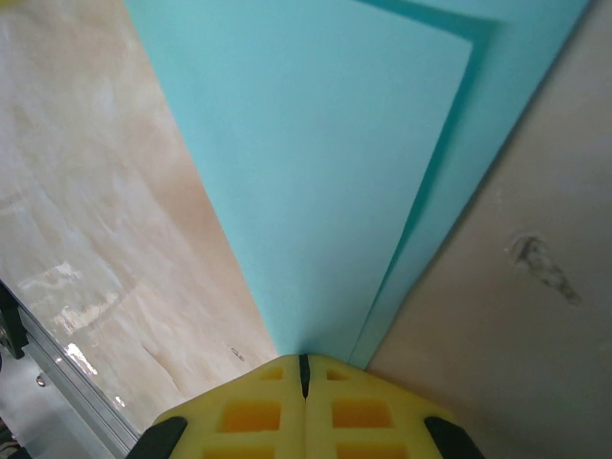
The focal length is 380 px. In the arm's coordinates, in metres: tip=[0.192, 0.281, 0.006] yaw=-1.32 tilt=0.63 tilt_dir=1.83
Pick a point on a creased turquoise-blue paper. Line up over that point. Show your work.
Creased turquoise-blue paper: pixel (345, 123)
Where the gripper would land: (310, 374)
Offset right in the picture ≈ 0.007 m
Offset up in the picture ≈ 0.061 m
Picture right, in the arm's axes = (cos(yaw), sin(yaw)) = (cos(-1.32), sin(-1.32)) = (0.248, -0.969)
Picture up, in the arm's axes = (-sin(yaw), cos(yaw)) = (0.969, 0.248)
Move = offset right × picture right + offset up × picture up = 0.007 × (0.248, -0.969) + 0.061 × (0.969, 0.248) = (0.061, 0.008) m
Goal = tip + move = (0.192, 0.281) + (0.061, 0.008) = (0.253, 0.289) m
Length of the move = √(0.061² + 0.008²) = 0.062 m
Lined up already (within 0.02 m)? 0.062 ≥ 0.02, so no
